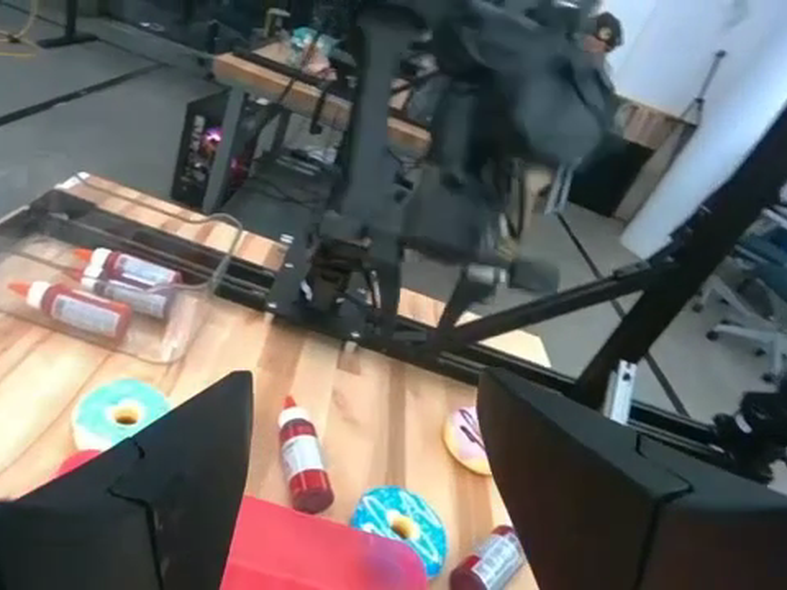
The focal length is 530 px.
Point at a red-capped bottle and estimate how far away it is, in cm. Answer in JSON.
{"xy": [297, 435], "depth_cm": 47.6}
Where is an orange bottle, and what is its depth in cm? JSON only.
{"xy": [100, 317], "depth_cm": 51.9}
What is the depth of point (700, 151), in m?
3.643
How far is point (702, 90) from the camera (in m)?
3.589
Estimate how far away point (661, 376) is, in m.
2.685
